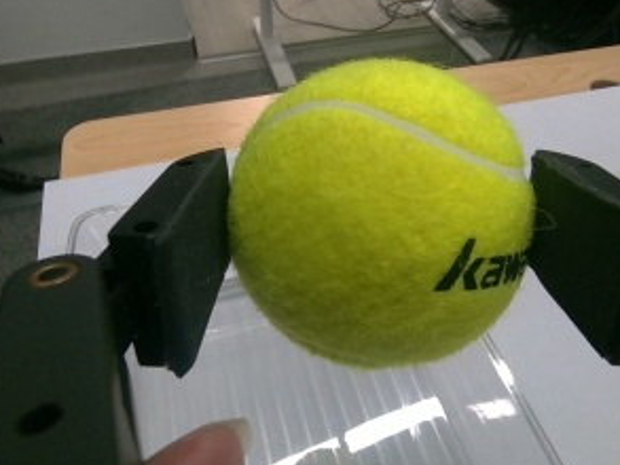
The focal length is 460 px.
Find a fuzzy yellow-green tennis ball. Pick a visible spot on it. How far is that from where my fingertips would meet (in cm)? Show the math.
Where the fingertips would meet: at (369, 202), depth ~ 10.8 cm
Fuzzy yellow-green tennis ball: at (381, 208), depth ~ 6.7 cm
Ahead = object depth - fingertip depth = 6.7 - 10.8 = -4.1 cm
Right of the fingertips ~ 0.0 cm
Down from the fingertips ~ 0.3 cm
Distance = sqrt(ahead**2 + right**2 + down**2) = sqrt((-4.1)**2 + 0.0**2 + 0.3**2) = 4.1 cm
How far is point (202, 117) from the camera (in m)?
0.43
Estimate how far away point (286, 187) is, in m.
0.07
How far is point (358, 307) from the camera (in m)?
0.07
